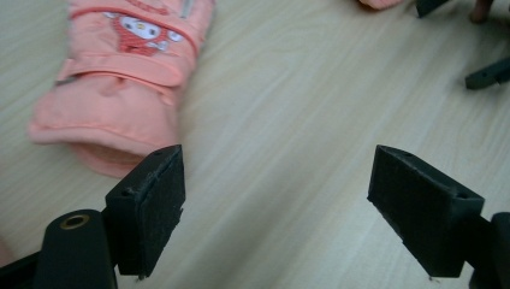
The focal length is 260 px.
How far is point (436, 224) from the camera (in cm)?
6.8
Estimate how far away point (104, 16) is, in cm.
18.2
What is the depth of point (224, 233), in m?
0.168
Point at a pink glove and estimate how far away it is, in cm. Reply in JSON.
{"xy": [107, 111], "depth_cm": 14.2}
